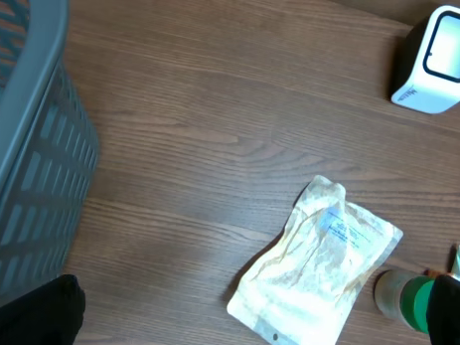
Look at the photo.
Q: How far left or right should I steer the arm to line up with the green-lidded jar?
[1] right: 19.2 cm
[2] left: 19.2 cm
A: [1]
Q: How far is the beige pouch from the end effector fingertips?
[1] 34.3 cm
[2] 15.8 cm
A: [1]
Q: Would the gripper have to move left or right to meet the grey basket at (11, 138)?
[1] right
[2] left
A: [2]
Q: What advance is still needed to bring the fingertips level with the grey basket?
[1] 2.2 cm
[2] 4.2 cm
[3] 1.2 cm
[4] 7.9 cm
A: [4]
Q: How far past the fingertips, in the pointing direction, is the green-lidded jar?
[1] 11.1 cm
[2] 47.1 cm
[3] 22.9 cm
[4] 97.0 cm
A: [3]
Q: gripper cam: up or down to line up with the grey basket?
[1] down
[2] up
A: [2]
